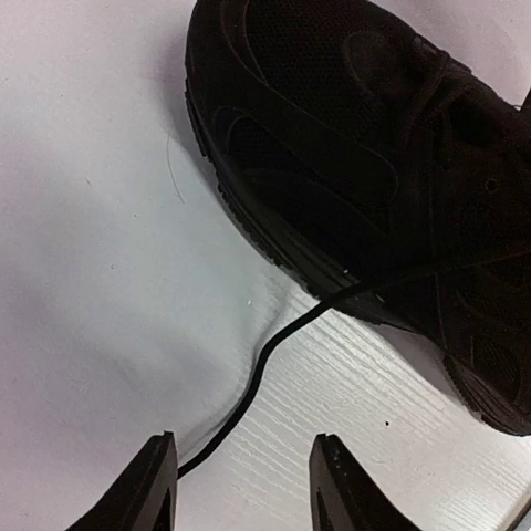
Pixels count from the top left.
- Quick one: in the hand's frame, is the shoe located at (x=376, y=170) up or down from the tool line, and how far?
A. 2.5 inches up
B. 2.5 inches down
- A.
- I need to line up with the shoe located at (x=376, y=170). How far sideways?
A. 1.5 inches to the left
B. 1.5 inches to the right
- B.
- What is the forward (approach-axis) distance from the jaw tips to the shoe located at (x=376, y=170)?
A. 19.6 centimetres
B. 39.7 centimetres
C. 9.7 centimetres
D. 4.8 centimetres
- D.
